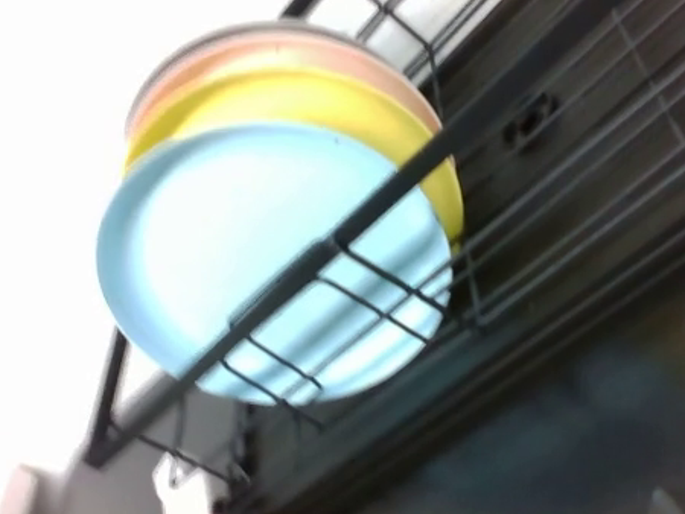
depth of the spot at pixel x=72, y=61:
704 millimeters
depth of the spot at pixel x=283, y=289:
441 millimeters
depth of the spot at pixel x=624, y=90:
509 millimeters
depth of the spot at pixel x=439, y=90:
665 millimeters
